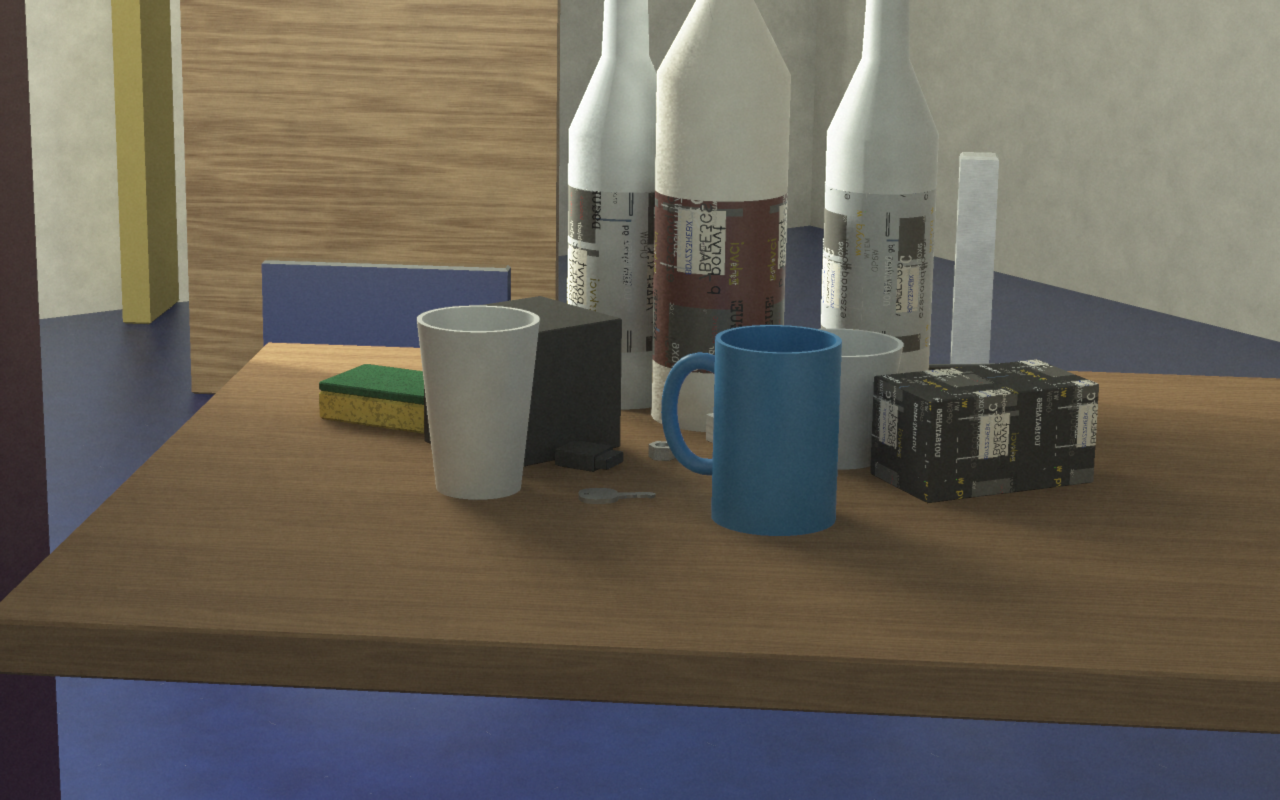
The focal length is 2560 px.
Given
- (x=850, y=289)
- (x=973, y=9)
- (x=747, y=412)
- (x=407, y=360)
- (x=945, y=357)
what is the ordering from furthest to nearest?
(x=973, y=9) > (x=945, y=357) > (x=407, y=360) > (x=850, y=289) > (x=747, y=412)

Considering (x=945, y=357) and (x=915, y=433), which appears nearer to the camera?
(x=915, y=433)

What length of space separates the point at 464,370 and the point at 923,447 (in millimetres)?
280

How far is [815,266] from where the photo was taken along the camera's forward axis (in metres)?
5.433

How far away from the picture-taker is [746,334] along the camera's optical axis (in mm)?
1511

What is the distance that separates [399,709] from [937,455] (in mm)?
1486

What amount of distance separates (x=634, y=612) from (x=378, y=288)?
7.692ft

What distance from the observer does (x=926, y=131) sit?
67.87 inches

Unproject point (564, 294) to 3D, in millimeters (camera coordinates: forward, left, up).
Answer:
(5121, 151, 211)

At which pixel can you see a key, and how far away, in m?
[609,495], 1.538 m

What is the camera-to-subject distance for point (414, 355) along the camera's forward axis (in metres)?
1.894

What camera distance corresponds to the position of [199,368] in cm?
428.7

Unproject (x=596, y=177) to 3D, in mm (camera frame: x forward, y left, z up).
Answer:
(1714, 29, 149)

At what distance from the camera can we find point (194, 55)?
4.156 metres

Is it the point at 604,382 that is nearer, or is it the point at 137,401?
the point at 604,382

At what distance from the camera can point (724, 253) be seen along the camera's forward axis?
65.51 inches

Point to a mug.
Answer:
[767, 428]

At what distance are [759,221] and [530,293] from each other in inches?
100.42

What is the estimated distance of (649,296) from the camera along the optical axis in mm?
1735
